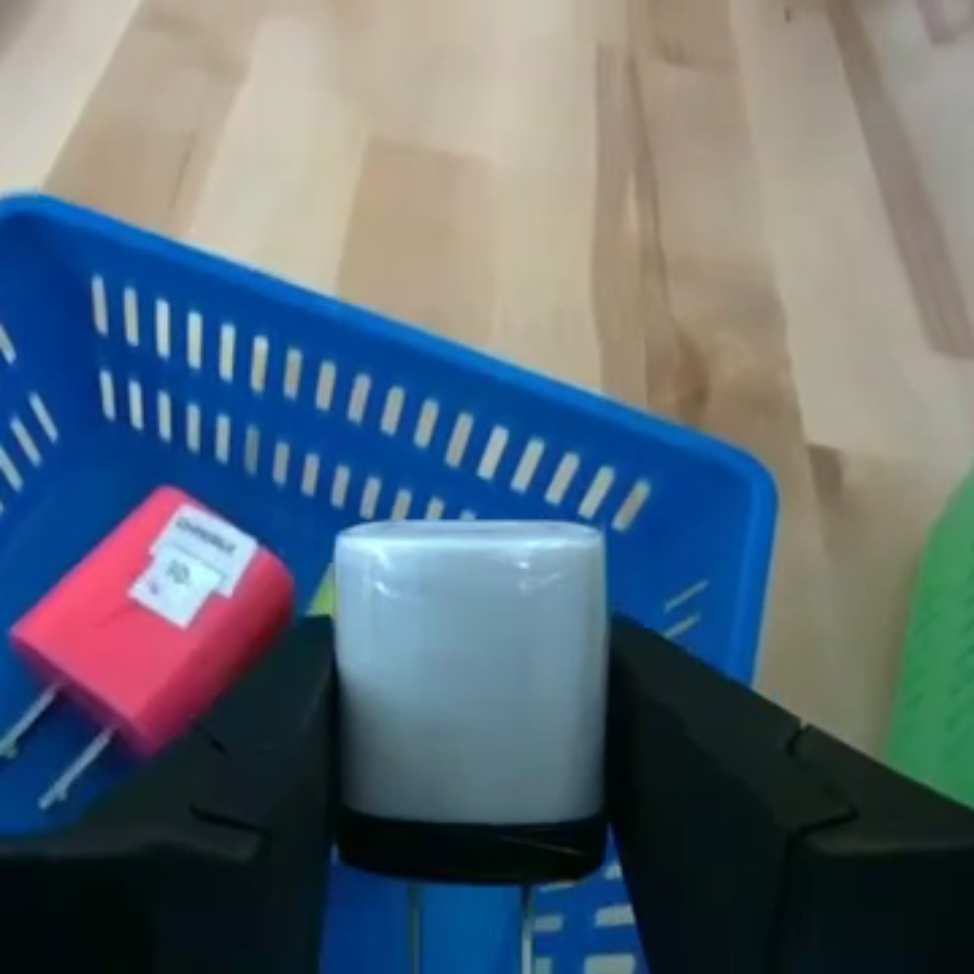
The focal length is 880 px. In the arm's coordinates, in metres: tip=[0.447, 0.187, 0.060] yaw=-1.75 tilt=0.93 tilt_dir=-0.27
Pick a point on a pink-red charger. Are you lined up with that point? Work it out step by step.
Pink-red charger: pixel (142, 629)
Going straight down, the gripper lands at: (473, 647)
Error right in the picture ≈ -0.048 m
Error up in the picture ≈ 0.017 m
Picture right, in the arm's axes = (cos(yaw), sin(yaw)) = (cos(-1.75), sin(-1.75)) = (-0.178, -0.984)
Picture up, in the arm's axes = (-sin(yaw), cos(yaw)) = (0.984, -0.178)
Move = error right × picture right + error up × picture up = -0.048 × (-0.178, -0.984) + 0.017 × (0.984, -0.178) = (0.025, 0.044) m
Goal = tip + move = (0.447, 0.187) + (0.025, 0.044) = (0.472, 0.231) m
Length of the move = √(0.025² + 0.044²) = 0.051 m
Lined up (within 0.02 m)? 0.051 ≥ 0.02, so no
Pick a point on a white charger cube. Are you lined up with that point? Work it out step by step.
White charger cube: pixel (469, 666)
Going straight down, the gripper lands at: (473, 647)
Error right in the picture ≈ -0.005 m
Error up in the picture ≈ -0.012 m
Picture right, in the arm's axes = (cos(yaw), sin(yaw)) = (cos(-1.75), sin(-1.75)) = (-0.178, -0.984)
Picture up, in the arm's axes = (-sin(yaw), cos(yaw)) = (0.984, -0.178)
Move = error right × picture right + error up × picture up = -0.005 × (-0.178, -0.984) + (-0.012) × (0.984, -0.178) = (-0.011, 0.007) m
Goal = tip + move = (0.447, 0.187) + (-0.011, 0.007) = (0.436, 0.194) m
Length of the move = √((-0.011)² + 0.007²) = 0.013 m
Lined up (within 0.02 m)? 0.013 < 0.02, so yes
